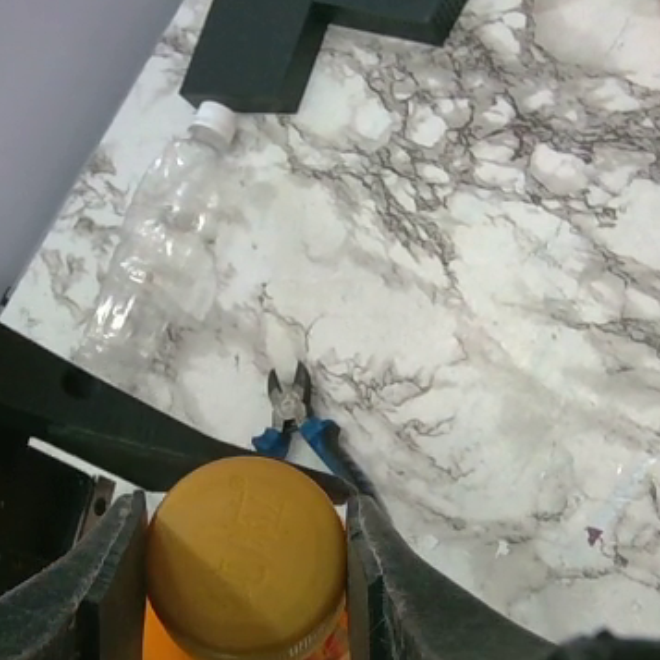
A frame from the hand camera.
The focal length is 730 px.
<question>What's the approach-axis offset to the stray bottle located at [159, 278] from the fingertips (mm)?</question>
<answer>362 mm</answer>
<question>How far off is the orange bottle located at [246, 657] from the hand's fingertips (mm)?</question>
<answer>34 mm</answer>
<question>So is the stray bottle located at [159, 278] left of the fingers, or right of them?</question>
<answer>left</answer>
